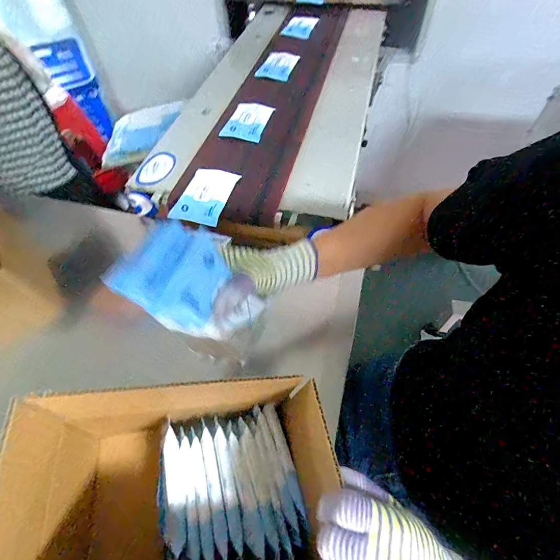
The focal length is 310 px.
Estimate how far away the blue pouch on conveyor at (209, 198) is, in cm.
55.5
